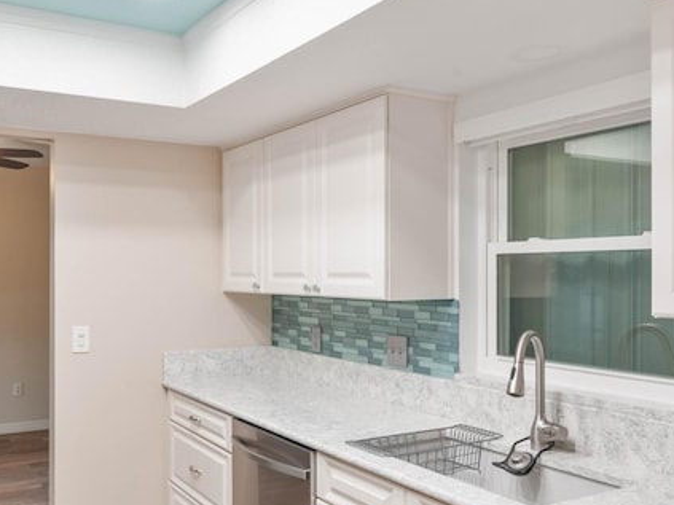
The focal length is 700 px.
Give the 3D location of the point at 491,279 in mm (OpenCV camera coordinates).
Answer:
(577, 103, 2689)

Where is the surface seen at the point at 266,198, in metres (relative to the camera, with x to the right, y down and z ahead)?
(-0.33, -0.25, 3.26)

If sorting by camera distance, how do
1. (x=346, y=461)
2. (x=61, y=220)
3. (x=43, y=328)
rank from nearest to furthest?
(x=346, y=461), (x=61, y=220), (x=43, y=328)

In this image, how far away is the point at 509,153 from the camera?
8.67 feet

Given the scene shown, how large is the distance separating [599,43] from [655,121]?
50cm

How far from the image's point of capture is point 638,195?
2213 millimetres

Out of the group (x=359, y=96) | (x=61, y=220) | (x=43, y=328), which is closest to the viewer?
(x=359, y=96)

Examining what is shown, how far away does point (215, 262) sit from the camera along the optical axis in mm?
3646

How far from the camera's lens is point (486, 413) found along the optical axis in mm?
2482

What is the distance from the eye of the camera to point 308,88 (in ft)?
8.20

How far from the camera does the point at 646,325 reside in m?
2.18

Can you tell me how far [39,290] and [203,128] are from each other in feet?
11.6

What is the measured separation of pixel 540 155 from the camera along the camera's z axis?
8.34 feet

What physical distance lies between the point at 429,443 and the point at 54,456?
1.83 metres

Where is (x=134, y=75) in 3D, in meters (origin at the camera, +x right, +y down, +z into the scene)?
(-0.79, -0.69, 2.68)

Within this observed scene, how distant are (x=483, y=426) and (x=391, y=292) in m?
0.57

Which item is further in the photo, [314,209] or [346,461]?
[314,209]

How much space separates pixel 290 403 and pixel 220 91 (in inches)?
50.2

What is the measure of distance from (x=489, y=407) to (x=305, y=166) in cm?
123

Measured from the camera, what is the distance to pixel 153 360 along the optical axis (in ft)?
11.2

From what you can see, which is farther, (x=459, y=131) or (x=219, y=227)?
(x=219, y=227)

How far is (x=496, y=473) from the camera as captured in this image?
220 cm
